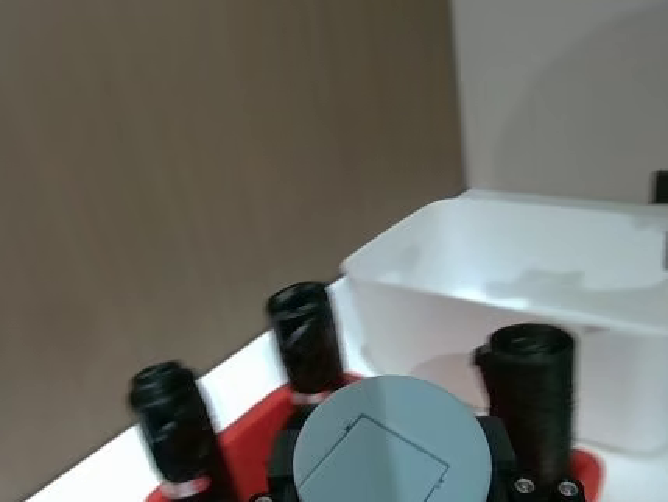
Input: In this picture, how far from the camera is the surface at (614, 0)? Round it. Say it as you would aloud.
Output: Seventy-seven centimetres.
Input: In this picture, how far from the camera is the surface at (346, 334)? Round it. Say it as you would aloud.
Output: Sixty-seven centimetres.
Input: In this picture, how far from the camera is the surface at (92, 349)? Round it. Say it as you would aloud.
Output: Fifty-five centimetres.
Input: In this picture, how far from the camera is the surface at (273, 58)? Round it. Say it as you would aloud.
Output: Sixty-seven centimetres.
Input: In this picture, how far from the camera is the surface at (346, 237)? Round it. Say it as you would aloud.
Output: Eighty-one centimetres.
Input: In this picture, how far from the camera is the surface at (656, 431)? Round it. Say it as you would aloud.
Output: Forty-three centimetres.
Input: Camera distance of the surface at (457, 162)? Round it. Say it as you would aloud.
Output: One hundred centimetres.
